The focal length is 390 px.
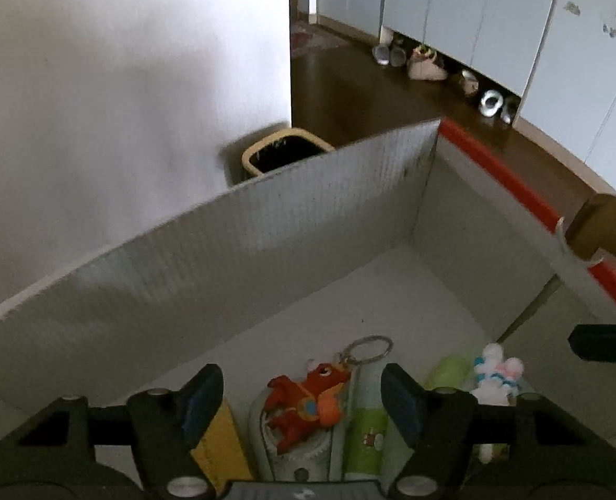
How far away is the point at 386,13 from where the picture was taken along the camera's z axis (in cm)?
192.8

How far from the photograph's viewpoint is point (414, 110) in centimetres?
174.2

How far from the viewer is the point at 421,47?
1.915m

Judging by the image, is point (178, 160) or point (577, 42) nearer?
point (178, 160)

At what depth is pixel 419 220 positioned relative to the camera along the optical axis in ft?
0.827

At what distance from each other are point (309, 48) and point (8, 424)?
2404 millimetres

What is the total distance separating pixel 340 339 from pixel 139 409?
15.7cm

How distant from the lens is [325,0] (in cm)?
222.9

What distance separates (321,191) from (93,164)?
33.42 inches

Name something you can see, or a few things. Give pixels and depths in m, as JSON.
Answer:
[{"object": "box", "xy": [213, 249], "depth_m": 0.167}]

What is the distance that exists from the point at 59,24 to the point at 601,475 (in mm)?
890

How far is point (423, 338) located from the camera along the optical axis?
23.0cm

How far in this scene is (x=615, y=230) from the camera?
31.1 cm

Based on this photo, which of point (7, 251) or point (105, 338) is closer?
point (105, 338)

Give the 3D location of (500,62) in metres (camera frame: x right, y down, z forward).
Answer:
(0.904, -0.899, 1.530)

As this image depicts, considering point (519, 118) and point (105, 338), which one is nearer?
point (105, 338)

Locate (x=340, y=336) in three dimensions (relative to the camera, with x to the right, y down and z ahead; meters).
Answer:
(0.020, 0.052, 0.231)

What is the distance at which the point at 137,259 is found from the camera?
145mm
